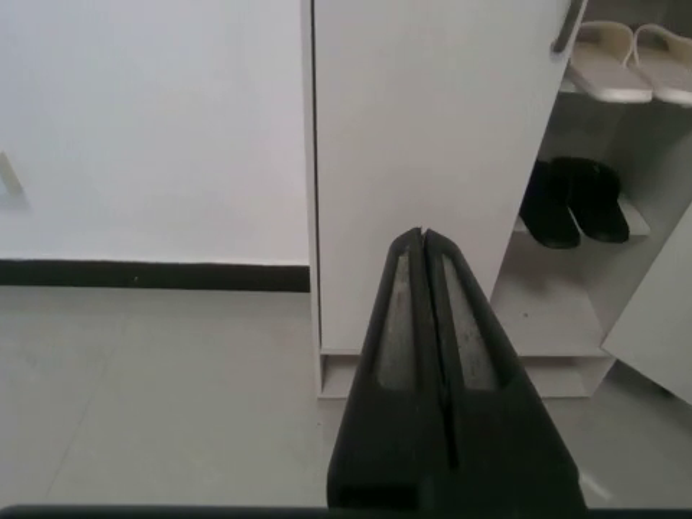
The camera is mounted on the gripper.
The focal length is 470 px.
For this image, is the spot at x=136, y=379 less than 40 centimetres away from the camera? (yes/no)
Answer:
no
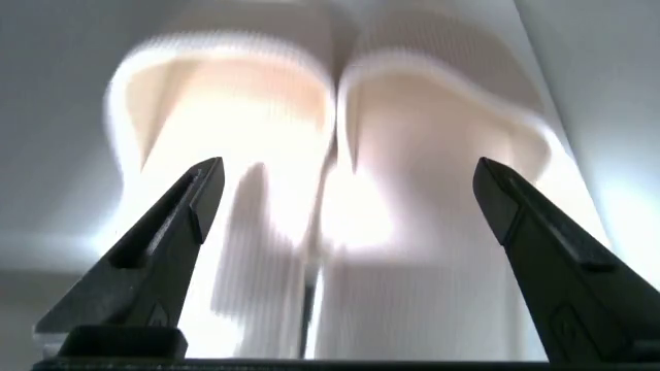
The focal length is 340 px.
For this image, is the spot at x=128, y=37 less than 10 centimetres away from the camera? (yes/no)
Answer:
no
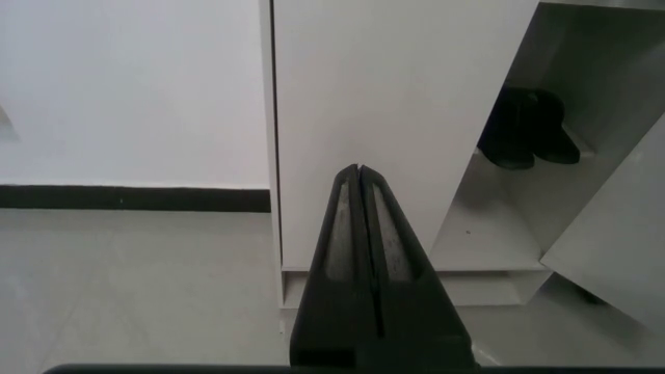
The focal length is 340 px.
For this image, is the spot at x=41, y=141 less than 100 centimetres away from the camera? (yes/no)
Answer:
yes
